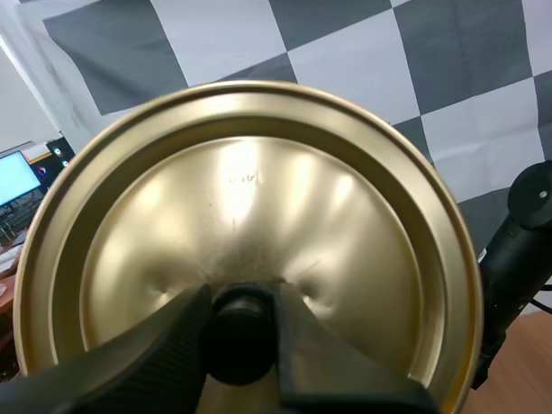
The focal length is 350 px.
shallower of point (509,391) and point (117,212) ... point (117,212)
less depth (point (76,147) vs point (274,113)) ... point (274,113)
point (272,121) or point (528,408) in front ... point (272,121)
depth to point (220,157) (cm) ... 15
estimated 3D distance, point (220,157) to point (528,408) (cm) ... 58
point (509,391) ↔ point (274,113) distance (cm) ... 58
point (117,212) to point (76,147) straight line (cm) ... 48
